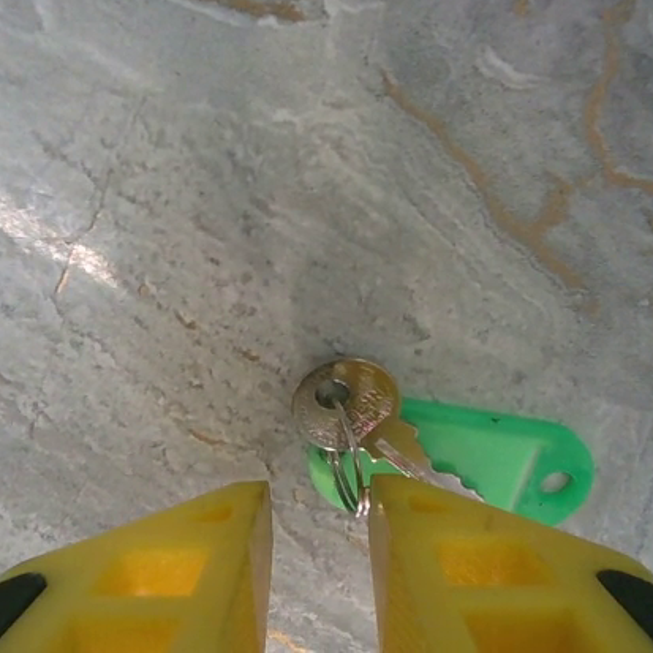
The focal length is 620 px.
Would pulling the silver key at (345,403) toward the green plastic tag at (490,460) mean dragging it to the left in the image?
no
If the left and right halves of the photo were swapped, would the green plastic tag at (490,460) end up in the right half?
no
